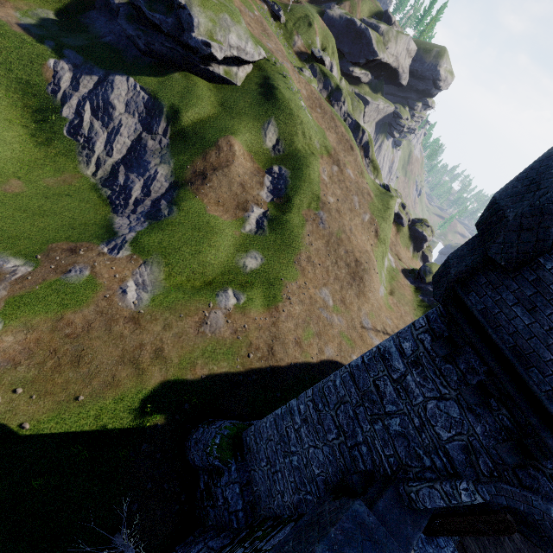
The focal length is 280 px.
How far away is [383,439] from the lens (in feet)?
23.4

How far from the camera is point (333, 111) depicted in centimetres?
4494

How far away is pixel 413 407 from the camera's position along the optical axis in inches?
257

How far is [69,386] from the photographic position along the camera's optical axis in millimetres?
14695

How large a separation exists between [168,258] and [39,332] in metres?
9.58

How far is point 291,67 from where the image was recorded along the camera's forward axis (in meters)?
42.8

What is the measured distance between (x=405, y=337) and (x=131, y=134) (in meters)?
34.7

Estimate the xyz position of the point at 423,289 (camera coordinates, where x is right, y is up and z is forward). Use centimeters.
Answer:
(2183, -198, 4097)

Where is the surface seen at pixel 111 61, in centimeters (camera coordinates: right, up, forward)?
(-1837, 2384, 3070)

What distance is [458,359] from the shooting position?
228 inches

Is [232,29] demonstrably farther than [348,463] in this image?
Yes

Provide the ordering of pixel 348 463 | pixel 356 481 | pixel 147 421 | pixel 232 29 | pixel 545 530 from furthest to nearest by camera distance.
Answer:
pixel 232 29 > pixel 147 421 > pixel 348 463 > pixel 356 481 > pixel 545 530

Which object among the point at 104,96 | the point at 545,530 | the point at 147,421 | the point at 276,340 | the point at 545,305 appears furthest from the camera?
the point at 104,96

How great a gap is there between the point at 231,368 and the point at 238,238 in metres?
13.1

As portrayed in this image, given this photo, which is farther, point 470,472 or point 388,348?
point 388,348

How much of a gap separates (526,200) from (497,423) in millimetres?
4025

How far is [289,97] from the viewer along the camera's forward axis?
35.7 meters

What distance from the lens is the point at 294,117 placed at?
35.4 metres

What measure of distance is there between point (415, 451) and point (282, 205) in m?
27.6

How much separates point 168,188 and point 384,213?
1097 inches

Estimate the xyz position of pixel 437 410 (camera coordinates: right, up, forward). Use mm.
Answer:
(3536, -2948, 6066)

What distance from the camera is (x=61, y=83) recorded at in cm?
2927

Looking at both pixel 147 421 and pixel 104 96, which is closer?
pixel 147 421
